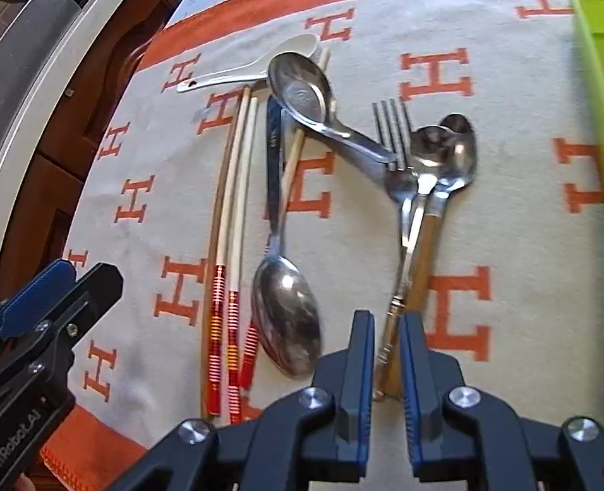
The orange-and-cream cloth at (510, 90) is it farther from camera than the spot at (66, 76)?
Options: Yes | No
No
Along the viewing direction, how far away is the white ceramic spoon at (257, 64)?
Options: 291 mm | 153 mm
291 mm
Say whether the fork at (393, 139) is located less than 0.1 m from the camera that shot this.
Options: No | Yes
No
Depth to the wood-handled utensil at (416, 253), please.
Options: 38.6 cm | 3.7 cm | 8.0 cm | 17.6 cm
17.6 cm
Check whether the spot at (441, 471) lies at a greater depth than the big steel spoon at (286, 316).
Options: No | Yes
No
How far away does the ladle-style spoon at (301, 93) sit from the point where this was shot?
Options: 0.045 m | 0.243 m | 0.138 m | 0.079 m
0.243 m
